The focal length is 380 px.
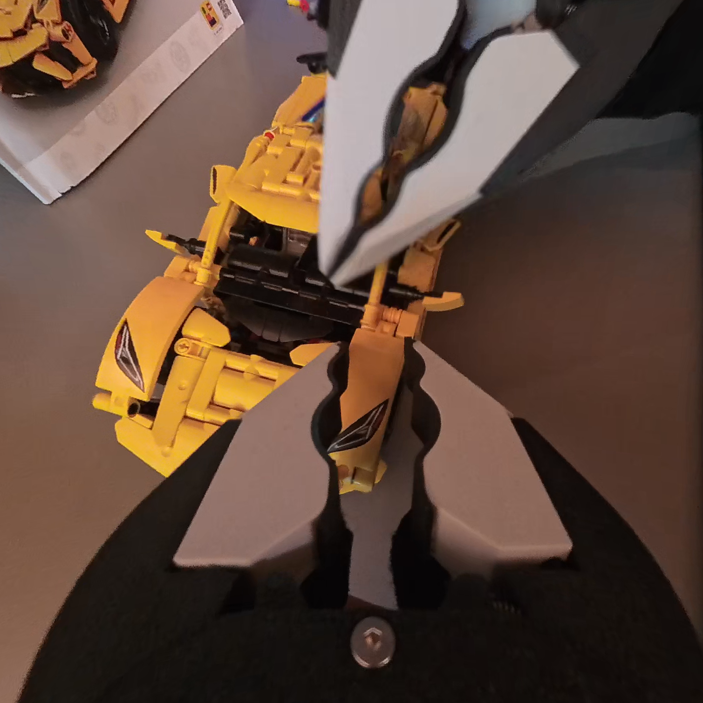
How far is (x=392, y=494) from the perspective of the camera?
17.2 centimetres

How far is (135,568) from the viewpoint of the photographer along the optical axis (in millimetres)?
62

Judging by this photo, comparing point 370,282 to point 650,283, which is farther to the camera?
point 650,283

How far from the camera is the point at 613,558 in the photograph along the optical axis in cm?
5.7

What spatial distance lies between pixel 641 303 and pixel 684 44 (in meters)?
0.14

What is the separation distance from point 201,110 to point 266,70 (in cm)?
7.4

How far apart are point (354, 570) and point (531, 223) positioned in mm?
236

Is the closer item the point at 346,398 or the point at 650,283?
the point at 346,398

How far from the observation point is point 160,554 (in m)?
0.06

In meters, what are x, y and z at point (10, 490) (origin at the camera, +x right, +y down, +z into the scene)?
(-0.162, 0.069, 0.192)

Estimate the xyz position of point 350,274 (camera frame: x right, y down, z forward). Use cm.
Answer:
(0.1, -3.0, 15.6)

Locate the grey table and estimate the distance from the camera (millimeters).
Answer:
[32,321], 244 millimeters

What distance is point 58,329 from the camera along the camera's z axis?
23.9 cm

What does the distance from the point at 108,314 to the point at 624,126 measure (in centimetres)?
39.4

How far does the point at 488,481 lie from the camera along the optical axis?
0.07 meters

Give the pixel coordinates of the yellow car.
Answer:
[78,74]

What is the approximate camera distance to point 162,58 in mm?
345

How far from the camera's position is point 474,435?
0.09 m

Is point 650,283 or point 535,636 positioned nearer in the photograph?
point 535,636
